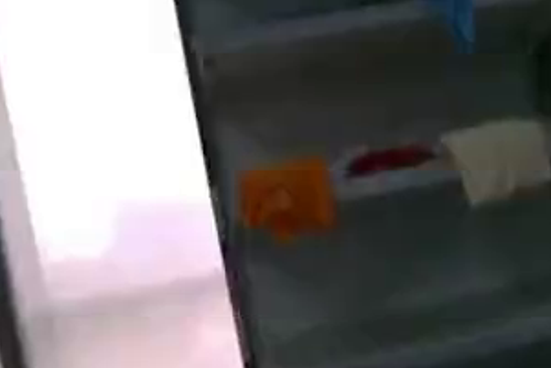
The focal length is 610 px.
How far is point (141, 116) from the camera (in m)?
1.752
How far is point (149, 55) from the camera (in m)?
1.743
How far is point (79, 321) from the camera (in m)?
1.782
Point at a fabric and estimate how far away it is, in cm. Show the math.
Location: (496, 151)
Opposite edges: (458, 170), (547, 149)
Span in the image = √((547 − 458)² + (170 − 149)²) = 91 px
Physical span ≈ 19.5 cm
Distance = focal length × physical span / span in the image = 610 × 19.5 / 91 = 130.7 cm
